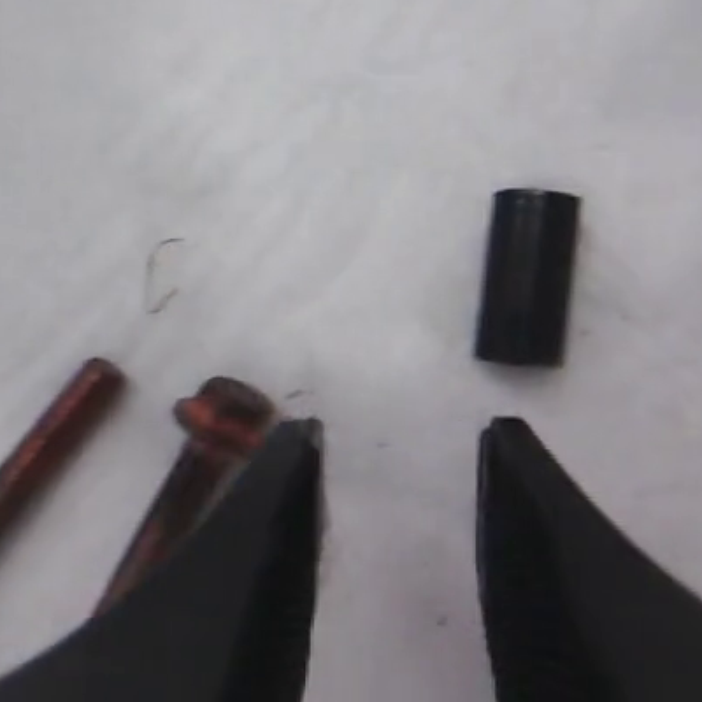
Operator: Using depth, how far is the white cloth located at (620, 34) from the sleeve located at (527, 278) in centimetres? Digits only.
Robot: 5.5
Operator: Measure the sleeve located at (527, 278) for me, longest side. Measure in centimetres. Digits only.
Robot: 3.4
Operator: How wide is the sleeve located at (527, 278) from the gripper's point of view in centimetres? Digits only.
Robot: 1.7
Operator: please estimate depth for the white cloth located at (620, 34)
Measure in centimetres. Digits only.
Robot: 17.7
